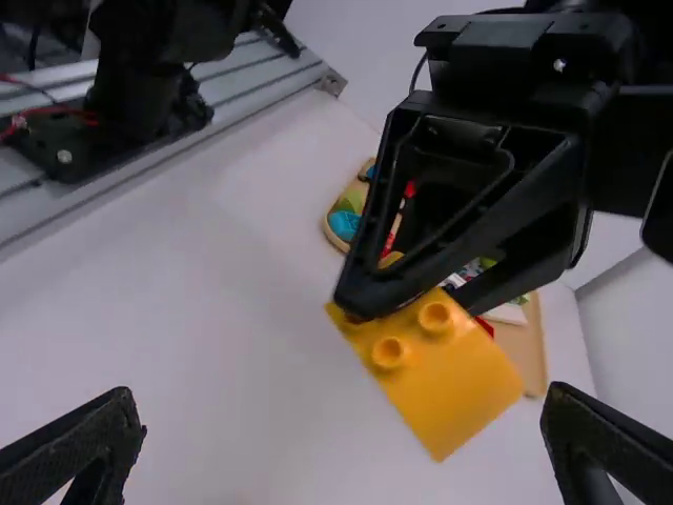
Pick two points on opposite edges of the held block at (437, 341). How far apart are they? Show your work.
Physical span ≈ 3.1 cm
Edge pixels: (379, 386), (470, 316)
Span in pixels = √((470 - 379)² + (386 - 316)²) = 115 px
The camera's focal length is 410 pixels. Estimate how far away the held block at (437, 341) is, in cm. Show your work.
Distance = focal length × physical span / span in pixels = 410 × 3.1 / 115 = 11.1 cm
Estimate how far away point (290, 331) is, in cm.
38.6
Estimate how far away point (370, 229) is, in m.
0.14
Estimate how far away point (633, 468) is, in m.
0.07
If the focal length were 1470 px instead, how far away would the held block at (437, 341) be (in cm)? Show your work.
Distance = focal length × physical span / span in pixels = 1470 × 3.1 / 115 = 39.6 cm
